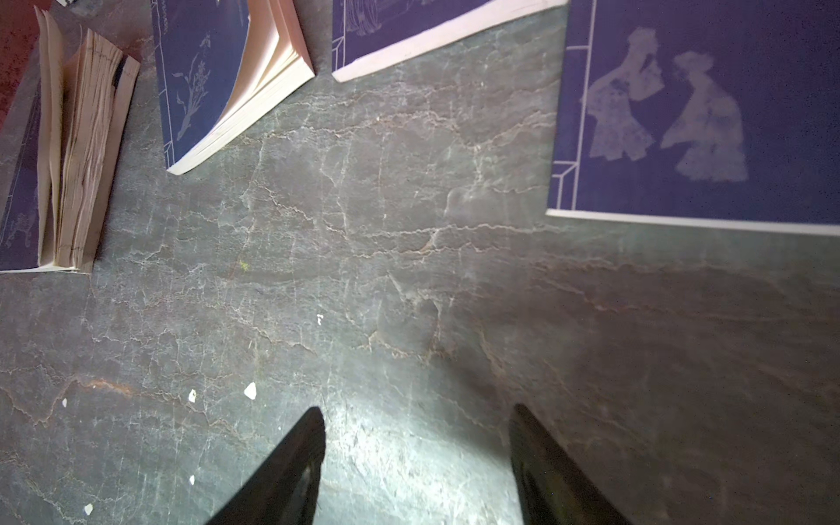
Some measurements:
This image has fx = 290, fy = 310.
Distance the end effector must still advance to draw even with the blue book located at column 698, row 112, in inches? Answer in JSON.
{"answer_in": 2.3}
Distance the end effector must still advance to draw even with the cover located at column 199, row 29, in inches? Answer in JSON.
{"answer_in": 8.1}
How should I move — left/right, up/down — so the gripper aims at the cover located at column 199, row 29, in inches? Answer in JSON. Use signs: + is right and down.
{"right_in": -6.5, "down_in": -5.3}
